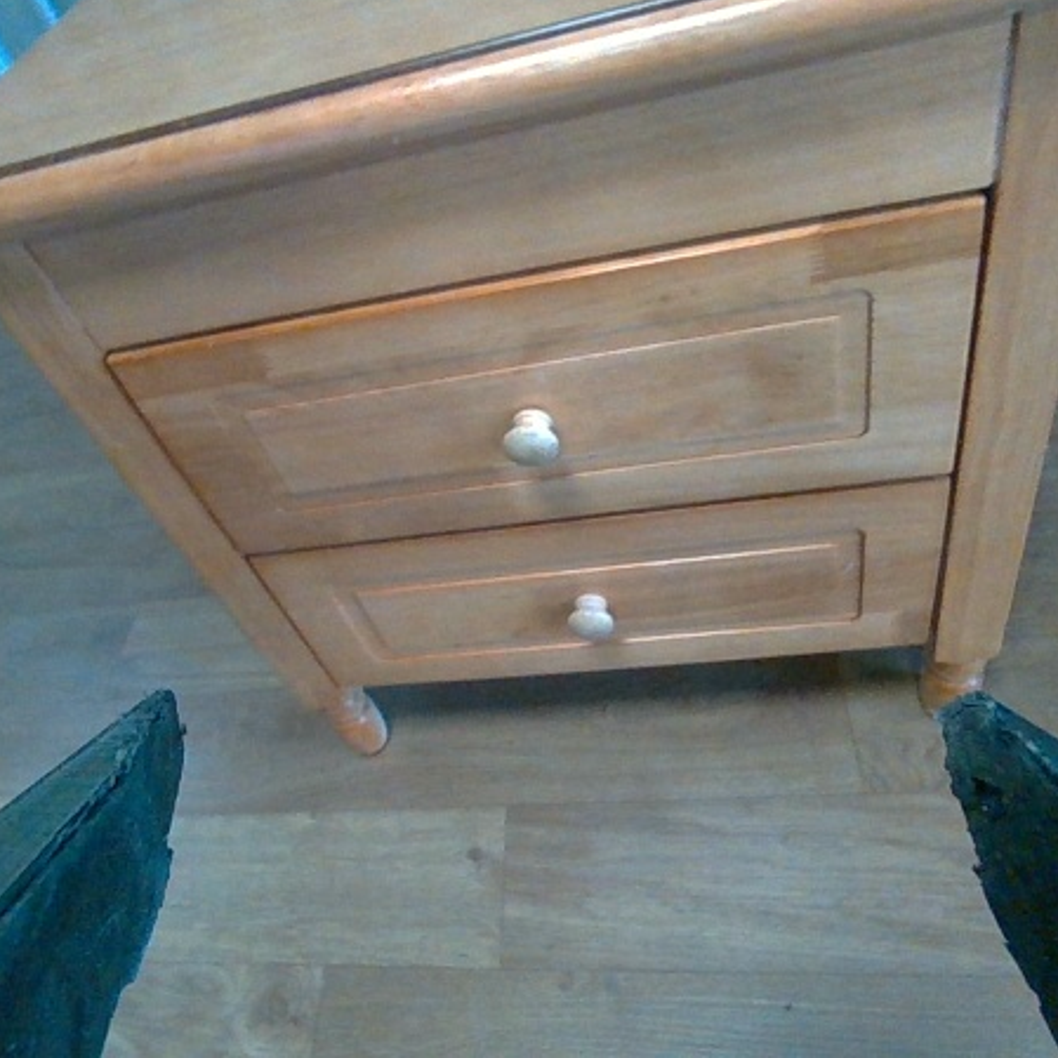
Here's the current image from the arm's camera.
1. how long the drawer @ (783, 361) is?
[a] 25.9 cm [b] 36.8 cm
b
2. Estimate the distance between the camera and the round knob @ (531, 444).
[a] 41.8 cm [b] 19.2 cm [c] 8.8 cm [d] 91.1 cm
a
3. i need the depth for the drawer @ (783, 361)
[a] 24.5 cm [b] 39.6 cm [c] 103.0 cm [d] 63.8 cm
b
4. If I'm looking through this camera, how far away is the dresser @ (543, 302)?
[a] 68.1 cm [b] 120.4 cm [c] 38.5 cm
c
